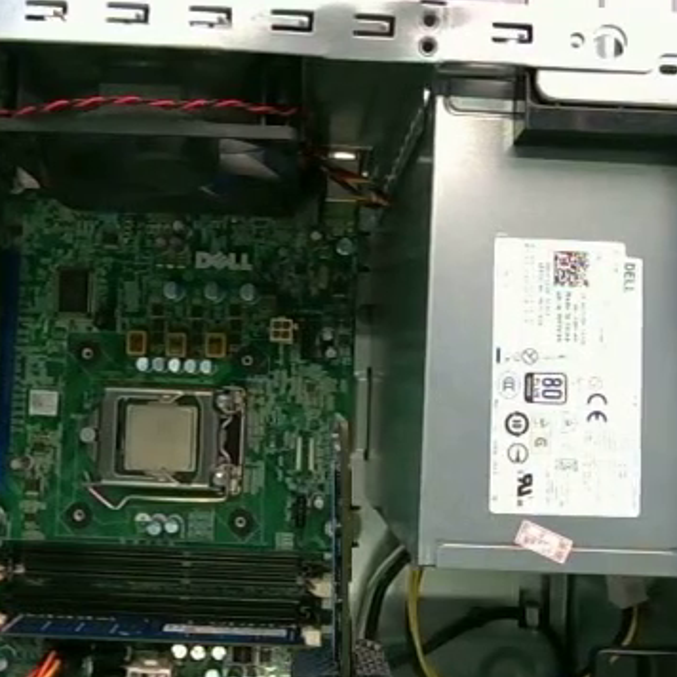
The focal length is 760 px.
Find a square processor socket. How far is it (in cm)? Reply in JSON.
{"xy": [166, 438], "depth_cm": 34.6}
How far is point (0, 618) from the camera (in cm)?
32.6
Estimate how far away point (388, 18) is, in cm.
20.2
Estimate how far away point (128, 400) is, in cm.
34.7
